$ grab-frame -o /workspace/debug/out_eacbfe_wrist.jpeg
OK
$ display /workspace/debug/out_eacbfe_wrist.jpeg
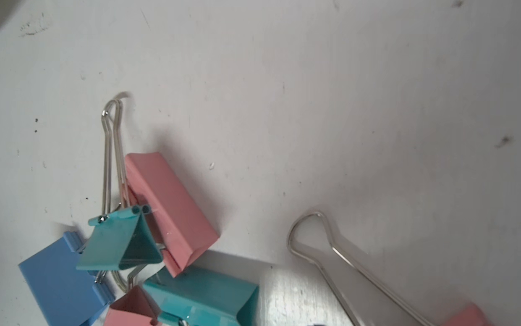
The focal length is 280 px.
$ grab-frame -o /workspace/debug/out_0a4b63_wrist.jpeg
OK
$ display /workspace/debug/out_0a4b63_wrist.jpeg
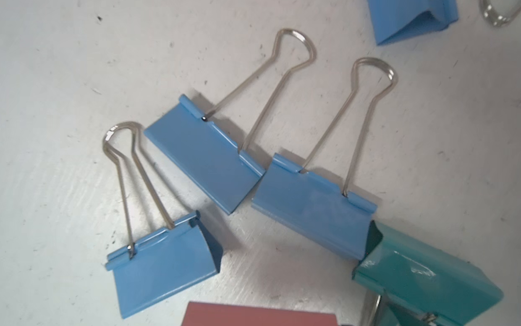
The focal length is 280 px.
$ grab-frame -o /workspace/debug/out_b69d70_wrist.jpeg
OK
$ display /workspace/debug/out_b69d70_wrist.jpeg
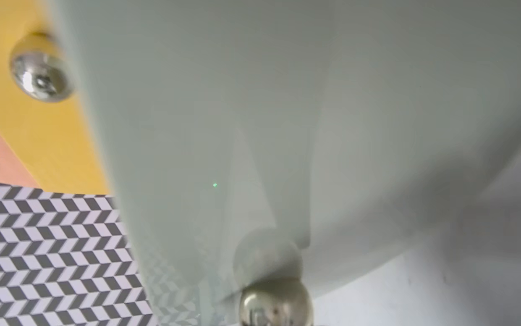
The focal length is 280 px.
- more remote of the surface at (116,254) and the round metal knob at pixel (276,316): The surface at (116,254)
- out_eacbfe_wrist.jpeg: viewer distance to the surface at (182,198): 121 mm
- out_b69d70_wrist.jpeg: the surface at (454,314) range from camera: 91 mm
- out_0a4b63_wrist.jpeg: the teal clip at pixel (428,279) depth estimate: 117 mm
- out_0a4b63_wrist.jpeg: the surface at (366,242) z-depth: 122 mm
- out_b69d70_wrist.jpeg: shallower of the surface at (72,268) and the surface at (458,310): The surface at (458,310)
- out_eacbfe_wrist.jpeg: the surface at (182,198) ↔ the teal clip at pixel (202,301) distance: 40 mm
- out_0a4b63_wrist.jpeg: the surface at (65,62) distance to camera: 131 mm
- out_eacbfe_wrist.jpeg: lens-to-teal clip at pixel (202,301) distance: 109 mm
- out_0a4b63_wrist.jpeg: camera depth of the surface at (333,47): 128 mm
